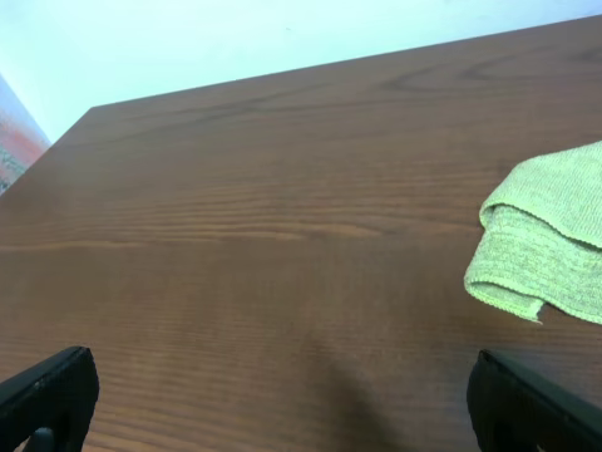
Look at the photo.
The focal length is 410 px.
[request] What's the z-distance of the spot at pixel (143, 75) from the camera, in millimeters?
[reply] Its depth is about 643 mm.
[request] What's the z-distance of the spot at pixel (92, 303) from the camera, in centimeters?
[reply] Roughly 33.3 cm.
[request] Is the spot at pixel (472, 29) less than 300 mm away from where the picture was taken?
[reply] no
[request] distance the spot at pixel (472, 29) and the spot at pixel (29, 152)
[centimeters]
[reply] roughly 77.0 cm
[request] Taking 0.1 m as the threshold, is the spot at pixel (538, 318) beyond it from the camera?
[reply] yes
